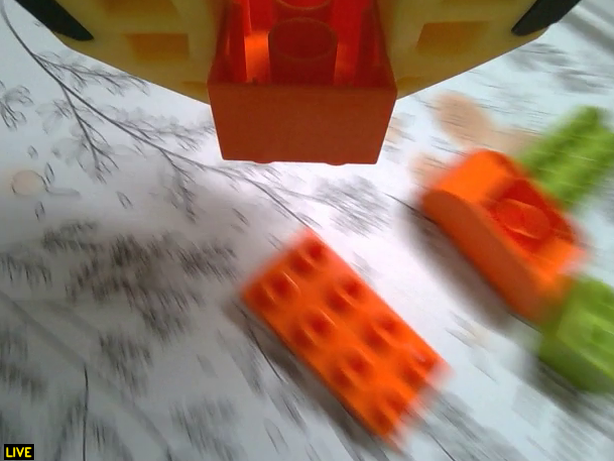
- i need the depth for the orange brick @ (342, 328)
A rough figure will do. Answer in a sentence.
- The depth is 120 mm.
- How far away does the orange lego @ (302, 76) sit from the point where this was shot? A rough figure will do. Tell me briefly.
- Depth: 71 mm.
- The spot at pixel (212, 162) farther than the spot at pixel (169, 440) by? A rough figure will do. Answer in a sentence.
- The spot at pixel (212, 162) is farther by 33 mm.
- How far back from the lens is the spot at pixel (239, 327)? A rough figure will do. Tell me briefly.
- About 123 mm from the camera.
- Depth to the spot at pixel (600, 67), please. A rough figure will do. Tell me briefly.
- 225 mm from the camera.
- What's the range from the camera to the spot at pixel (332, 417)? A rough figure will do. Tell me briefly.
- About 120 mm.
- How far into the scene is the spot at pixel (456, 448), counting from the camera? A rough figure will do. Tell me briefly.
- Estimated at 126 mm.
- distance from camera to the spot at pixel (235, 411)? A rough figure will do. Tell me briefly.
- Maybe 114 mm.
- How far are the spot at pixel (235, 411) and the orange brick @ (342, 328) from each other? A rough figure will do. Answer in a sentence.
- I'd say 40 mm.
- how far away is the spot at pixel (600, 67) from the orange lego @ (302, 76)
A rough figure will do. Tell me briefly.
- Roughly 239 mm.
